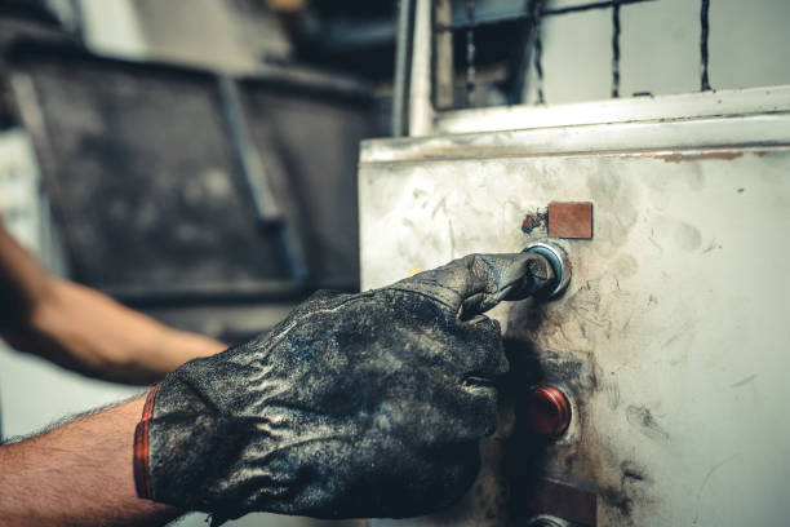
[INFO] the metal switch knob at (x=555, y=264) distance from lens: 33.7 centimeters.
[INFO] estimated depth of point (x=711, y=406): 30.6 centimeters.
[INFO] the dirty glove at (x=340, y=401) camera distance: 30.4 centimeters.
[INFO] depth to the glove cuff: 30.2 centimeters.
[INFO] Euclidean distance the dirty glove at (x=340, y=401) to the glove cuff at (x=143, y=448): 9.6 centimeters.
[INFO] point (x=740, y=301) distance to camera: 29.8 centimeters.
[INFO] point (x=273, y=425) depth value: 31.5 centimeters.
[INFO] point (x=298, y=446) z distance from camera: 30.9 centimeters.
